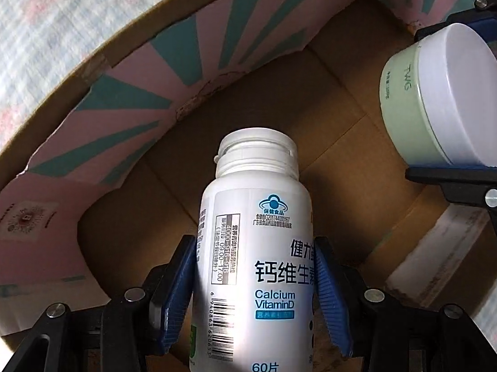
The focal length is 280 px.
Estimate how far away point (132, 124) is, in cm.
12.0
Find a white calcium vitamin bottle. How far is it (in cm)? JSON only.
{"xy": [255, 280], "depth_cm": 8.8}
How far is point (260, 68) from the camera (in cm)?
17.5
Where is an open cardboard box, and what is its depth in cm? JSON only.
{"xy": [165, 46], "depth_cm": 9.2}
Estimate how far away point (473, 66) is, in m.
0.09
